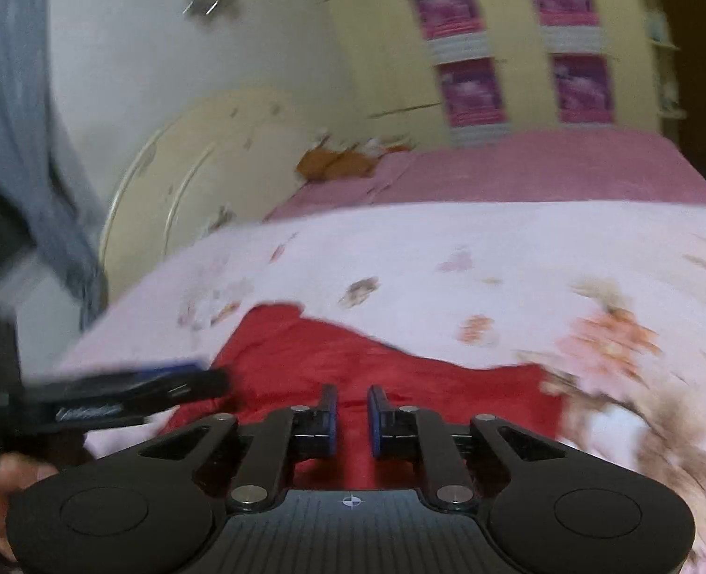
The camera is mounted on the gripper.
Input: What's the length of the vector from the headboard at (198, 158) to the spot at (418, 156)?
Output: Roughly 114.6 centimetres in a straight line.
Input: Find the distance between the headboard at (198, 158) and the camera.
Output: Looks like 120.3 centimetres.
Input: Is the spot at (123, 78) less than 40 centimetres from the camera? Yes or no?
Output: No.
